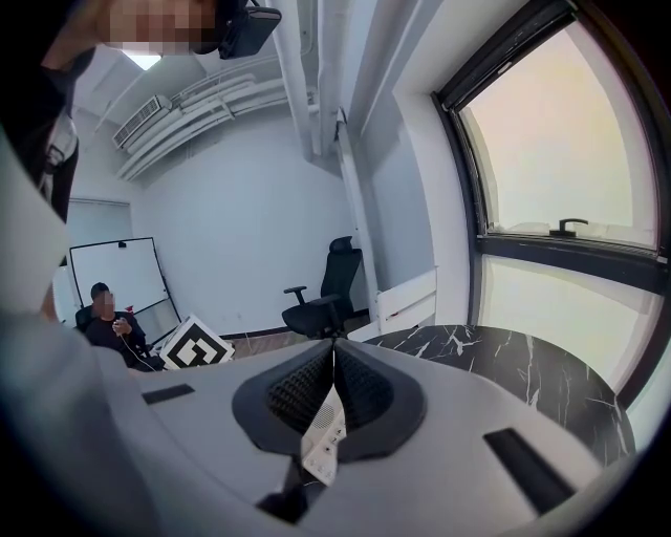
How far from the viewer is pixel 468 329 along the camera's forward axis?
0.406 m

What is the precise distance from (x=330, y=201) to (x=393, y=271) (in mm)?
1045

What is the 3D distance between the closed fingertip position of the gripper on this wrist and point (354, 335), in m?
1.011

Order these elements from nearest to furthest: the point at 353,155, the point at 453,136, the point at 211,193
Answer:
the point at 453,136 < the point at 353,155 < the point at 211,193

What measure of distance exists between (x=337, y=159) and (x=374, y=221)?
0.900 metres

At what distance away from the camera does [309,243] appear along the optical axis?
1.813 metres

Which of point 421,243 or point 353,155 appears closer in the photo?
point 421,243

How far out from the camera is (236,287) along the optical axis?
72.95 inches

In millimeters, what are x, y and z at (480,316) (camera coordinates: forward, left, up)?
(802, -941, -327)

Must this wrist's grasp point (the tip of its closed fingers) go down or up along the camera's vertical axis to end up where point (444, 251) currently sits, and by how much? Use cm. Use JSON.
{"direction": "up", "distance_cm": 13.1}

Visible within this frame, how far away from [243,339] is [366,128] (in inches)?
112.40

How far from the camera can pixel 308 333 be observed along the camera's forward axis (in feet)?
3.882

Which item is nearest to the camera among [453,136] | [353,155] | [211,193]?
[453,136]

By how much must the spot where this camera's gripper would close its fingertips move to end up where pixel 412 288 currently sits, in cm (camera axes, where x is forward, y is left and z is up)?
(51.1, -32.0, -4.1)

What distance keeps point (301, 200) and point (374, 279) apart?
1196 mm

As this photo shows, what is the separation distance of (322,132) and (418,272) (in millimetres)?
1405

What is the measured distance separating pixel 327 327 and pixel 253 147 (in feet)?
7.350

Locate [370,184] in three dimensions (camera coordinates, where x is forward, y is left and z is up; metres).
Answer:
(1.429, -0.329, 0.802)

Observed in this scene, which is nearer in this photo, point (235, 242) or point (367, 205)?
point (367, 205)

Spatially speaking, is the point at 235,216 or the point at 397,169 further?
the point at 235,216

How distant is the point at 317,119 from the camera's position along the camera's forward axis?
3.816 ft

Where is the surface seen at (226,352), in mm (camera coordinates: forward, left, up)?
(159, 136, -107)

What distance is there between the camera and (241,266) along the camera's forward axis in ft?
5.952

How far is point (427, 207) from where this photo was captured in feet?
2.245

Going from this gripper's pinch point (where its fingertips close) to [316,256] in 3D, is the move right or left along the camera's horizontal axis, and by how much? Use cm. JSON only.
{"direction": "left", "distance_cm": 23.6}

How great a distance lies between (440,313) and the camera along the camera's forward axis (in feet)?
2.424

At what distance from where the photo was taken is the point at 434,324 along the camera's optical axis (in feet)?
2.387
